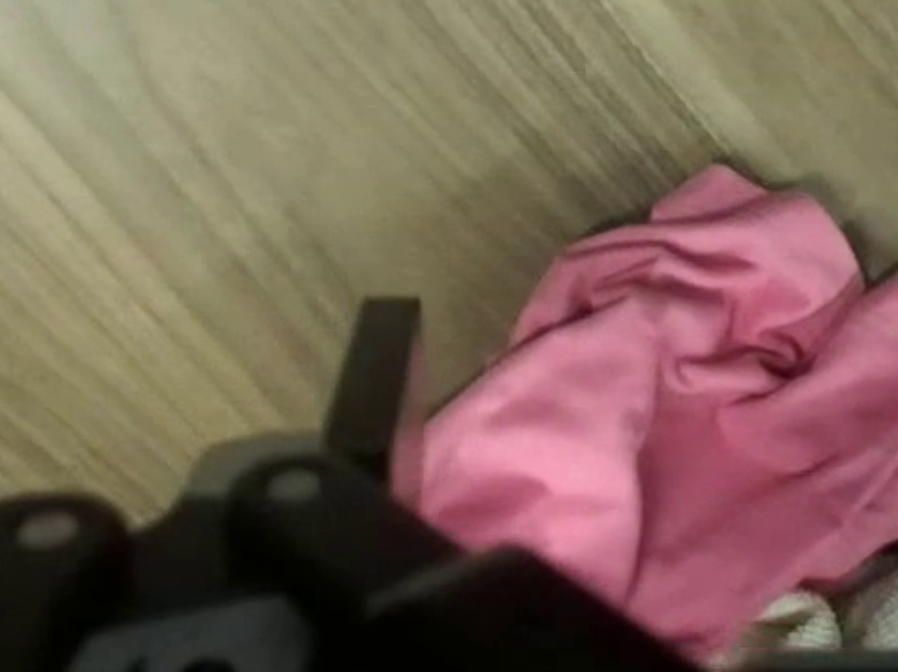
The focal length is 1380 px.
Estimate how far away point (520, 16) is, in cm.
36.5
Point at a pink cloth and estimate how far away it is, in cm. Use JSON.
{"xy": [684, 448], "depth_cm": 38.3}
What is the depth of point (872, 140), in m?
0.384
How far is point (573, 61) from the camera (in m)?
0.370
